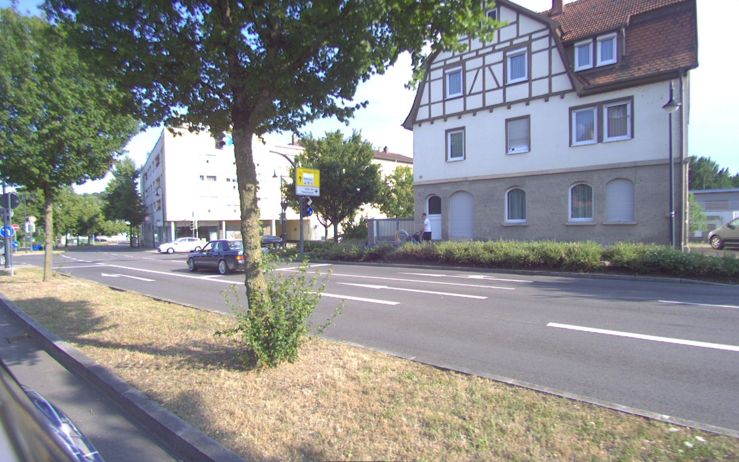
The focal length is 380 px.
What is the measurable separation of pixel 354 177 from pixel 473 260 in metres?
12.4

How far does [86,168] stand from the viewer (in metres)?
11.2

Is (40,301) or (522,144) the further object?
(522,144)

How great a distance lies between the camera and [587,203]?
15.4 metres

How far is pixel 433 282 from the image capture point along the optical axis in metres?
12.0

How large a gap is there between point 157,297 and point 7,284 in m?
6.33

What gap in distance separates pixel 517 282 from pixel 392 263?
6.76m

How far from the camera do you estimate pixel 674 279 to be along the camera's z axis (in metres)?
10.6

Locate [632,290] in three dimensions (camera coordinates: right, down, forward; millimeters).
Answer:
(6620, 1450, 9475)

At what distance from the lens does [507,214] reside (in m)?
17.3

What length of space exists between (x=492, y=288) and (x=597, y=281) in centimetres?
348

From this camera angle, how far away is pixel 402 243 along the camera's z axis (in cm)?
1902

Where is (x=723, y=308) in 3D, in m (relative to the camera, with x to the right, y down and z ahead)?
(6.80, 1.45, 7.27)

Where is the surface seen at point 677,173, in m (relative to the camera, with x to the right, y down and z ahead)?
(10.97, -1.91, 13.39)

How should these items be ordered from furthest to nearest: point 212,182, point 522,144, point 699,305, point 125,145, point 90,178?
point 212,182, point 522,144, point 125,145, point 90,178, point 699,305

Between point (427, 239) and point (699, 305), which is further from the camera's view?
point (427, 239)

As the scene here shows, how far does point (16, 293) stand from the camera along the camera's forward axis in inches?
391

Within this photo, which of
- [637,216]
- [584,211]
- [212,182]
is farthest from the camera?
[212,182]

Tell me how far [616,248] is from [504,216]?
4407mm

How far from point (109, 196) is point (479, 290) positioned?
234 feet

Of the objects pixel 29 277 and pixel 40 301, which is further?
pixel 29 277

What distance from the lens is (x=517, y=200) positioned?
17.2 meters

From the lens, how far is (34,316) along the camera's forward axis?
6899 millimetres
